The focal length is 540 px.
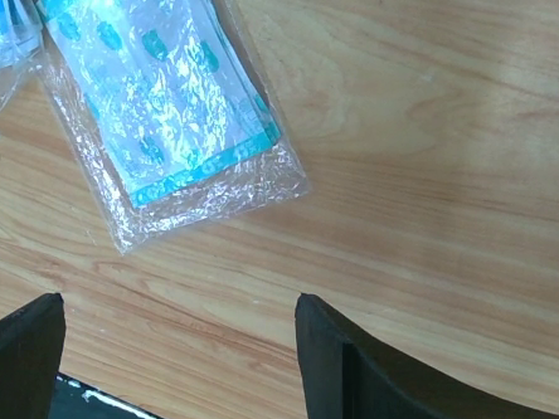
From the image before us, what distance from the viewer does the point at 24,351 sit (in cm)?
10.6

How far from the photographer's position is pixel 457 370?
21.2cm

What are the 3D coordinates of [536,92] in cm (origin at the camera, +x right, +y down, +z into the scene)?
(7.5, -3.4, 17.4)

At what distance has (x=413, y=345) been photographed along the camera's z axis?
0.699 ft

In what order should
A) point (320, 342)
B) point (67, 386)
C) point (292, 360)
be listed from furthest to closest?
point (67, 386), point (292, 360), point (320, 342)

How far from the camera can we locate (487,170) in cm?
18.5

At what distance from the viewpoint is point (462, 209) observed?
19.1 centimetres

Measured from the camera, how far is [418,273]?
0.203 meters

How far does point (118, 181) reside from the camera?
0.218 meters

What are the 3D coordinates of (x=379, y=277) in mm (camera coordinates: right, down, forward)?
(36, 25, 207)

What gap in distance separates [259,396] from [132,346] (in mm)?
65

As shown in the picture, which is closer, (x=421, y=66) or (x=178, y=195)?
(x=421, y=66)

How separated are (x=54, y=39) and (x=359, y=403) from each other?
179 mm

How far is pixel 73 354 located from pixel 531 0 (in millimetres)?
241

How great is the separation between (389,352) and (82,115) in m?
0.163

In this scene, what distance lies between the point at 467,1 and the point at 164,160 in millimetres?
113

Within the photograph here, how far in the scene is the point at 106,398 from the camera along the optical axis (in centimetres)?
26.9

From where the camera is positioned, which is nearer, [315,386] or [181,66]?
[315,386]

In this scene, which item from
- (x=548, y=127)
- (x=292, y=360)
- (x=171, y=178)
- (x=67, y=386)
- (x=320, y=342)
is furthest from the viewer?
(x=67, y=386)

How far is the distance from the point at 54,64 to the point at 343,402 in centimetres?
17.5

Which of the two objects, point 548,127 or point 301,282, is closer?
point 548,127

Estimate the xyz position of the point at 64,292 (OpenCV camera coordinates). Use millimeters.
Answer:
(-105, 41, 251)

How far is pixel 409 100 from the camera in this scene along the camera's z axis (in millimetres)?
183
